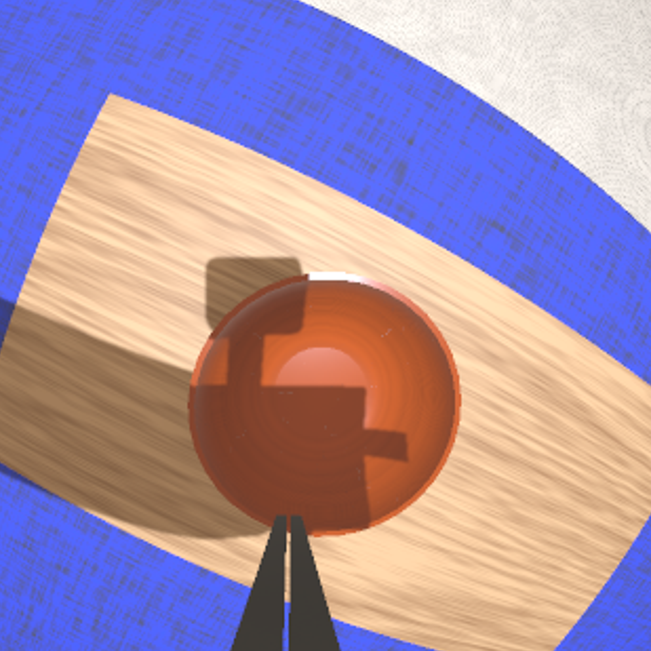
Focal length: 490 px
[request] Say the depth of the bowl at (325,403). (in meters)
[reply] 0.265 m
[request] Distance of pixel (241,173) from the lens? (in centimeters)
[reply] 25.4 cm
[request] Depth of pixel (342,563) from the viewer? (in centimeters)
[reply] 28.1 cm
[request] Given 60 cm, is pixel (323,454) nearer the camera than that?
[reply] yes
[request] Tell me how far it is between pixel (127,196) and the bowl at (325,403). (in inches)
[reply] 6.2 in
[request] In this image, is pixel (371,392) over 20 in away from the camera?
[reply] no
